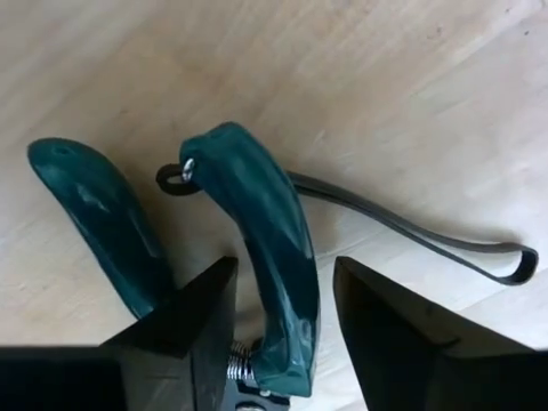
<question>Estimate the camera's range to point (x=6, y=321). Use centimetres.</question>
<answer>I'd estimate 9.8 cm.</answer>
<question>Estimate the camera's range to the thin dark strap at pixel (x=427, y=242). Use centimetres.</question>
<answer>I'd estimate 10.5 cm.</answer>
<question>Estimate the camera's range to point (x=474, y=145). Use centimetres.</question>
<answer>I'd estimate 8.9 cm.</answer>
